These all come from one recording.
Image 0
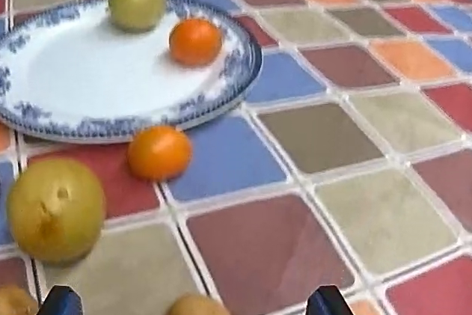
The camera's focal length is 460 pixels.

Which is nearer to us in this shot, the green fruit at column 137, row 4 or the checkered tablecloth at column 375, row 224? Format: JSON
{"value": "checkered tablecloth"}
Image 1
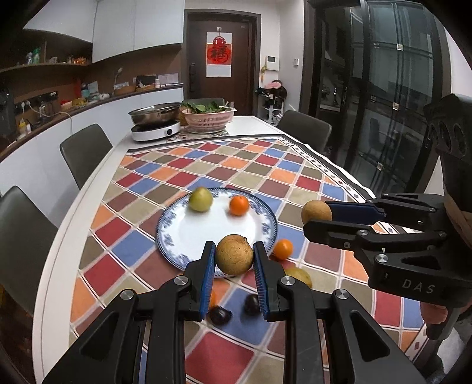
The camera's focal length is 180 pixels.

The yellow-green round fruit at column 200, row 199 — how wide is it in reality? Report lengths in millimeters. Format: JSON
{"value_mm": 46}
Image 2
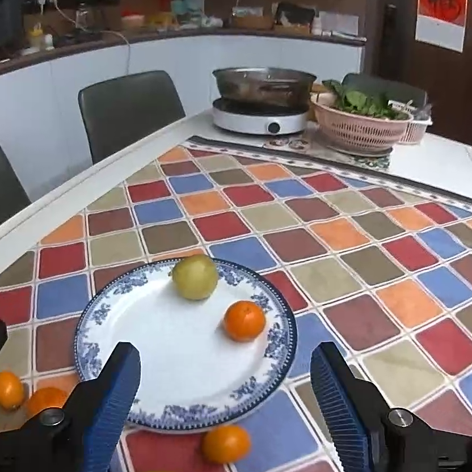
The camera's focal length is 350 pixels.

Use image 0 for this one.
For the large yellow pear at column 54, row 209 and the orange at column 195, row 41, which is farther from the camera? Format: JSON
{"value": "orange"}
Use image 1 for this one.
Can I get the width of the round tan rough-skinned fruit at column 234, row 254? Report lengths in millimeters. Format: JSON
{"value_mm": 23}
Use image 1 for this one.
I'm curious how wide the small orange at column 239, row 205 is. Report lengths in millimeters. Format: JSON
{"value_mm": 40}
